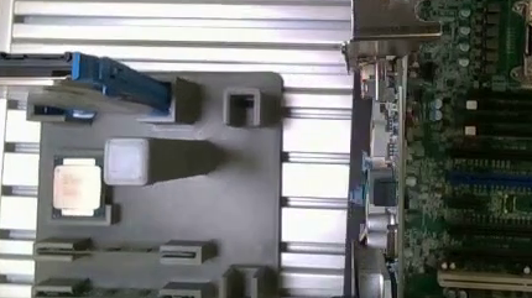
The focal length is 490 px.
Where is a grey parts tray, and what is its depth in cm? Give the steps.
Location: (214, 221)
Edge pixels: (39, 184), (279, 192)
Span in the image = sqrt((279 - 39)^2 + (192 - 184)^2) = 240 px
Actual span: about 21.3 cm
Distance = focal length * actual span / span in the image = 490 * 21.3 / 240 = 43.5 cm
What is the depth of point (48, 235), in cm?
42.3
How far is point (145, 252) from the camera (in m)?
0.401
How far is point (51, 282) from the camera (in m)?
0.409
